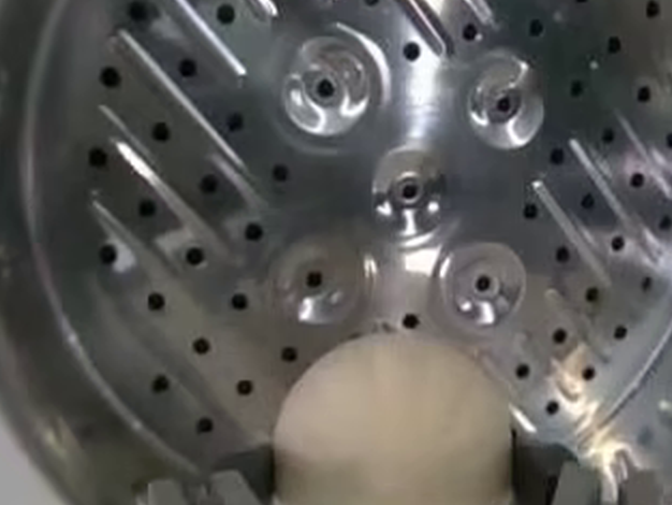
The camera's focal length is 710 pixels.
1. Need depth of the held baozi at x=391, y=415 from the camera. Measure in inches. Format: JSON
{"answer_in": 8.6}
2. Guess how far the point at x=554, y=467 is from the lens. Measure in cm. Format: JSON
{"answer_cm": 19.9}
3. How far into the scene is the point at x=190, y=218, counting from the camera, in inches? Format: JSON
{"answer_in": 10.5}
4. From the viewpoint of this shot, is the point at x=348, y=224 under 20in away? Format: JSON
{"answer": true}
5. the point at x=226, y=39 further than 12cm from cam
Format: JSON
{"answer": true}
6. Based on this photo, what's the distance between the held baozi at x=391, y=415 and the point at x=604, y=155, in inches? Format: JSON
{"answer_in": 5.9}
